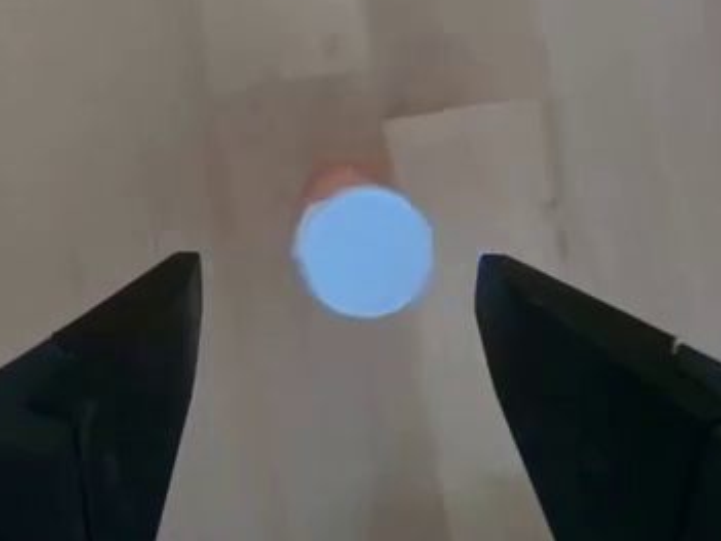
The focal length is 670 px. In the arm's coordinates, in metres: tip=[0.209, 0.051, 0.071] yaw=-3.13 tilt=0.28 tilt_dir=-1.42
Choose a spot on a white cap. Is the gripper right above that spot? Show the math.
White cap: at (364, 247)
Where the gripper would land: (337, 256)
Offset right in the image ≈ 0.005 m
Offset up in the image ≈ 0.002 m
Image right, in the arm's axes = (cos(yaw), sin(yaw)) = (cos(-3.13), sin(-3.13)) = (-1.000, -0.012)
Image up, in the arm's axes = (-sin(yaw), cos(yaw)) = (0.012, -1.000)
Move = offset right × image right + offset up × image up = 0.005 × (-1.000, -0.012) + 0.002 × (0.012, -1.000) = (-0.005, -0.002) m
Target = tip + move = (0.209, 0.051) + (-0.005, -0.002) = (0.204, 0.049) m
Length of the move = √((-0.005)² + (-0.002)²) = 0.005 m
Lined up (within 0.02 m)? 0.005 < 0.02, so yes
